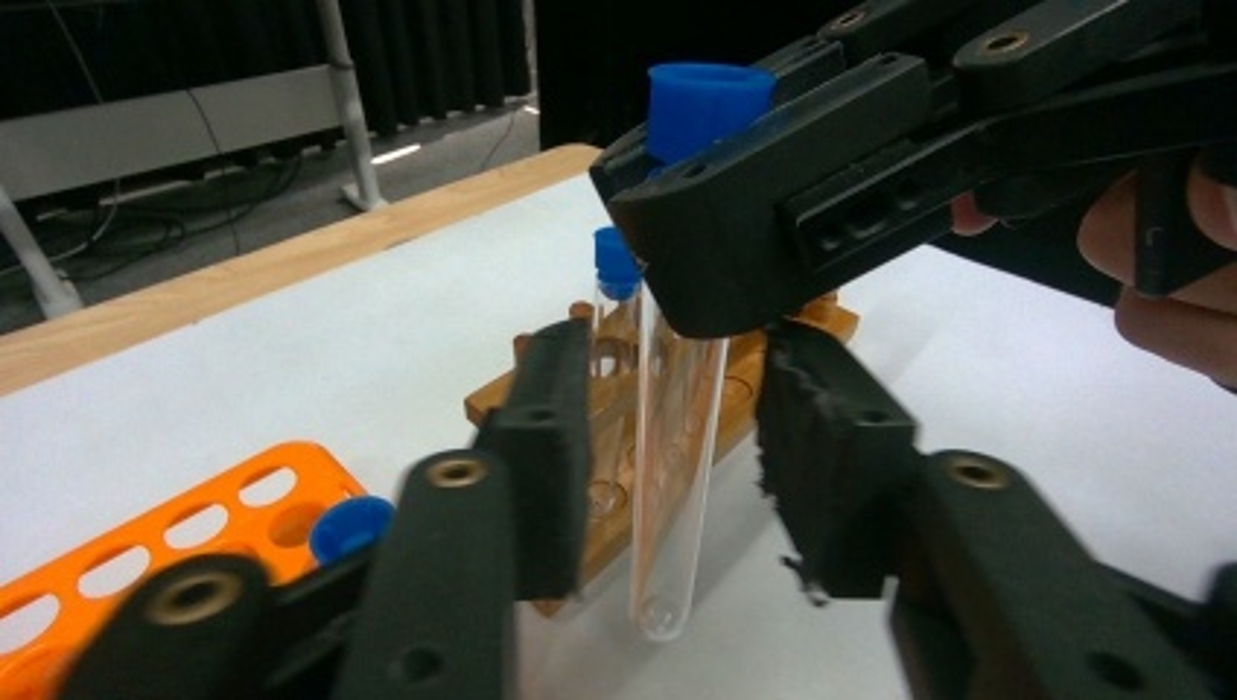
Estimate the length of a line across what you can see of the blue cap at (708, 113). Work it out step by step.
Real size ≈ 1.6 cm
Endpoints: (649, 113), (765, 113)
Size in the image = 765 − 649 = 116 px
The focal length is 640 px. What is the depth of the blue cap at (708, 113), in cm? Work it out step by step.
Distance from the camera = focal length × real size / size in the image = 640 × 1.6 / 116 = 8.8 cm
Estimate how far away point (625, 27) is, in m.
1.234
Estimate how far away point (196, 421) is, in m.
0.298
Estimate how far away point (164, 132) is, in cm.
139.5
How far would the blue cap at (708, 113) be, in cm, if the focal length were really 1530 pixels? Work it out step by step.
Distance from the camera = focal length × real size / size in the image = 1530 × 1.6 / 116 = 21.1 cm
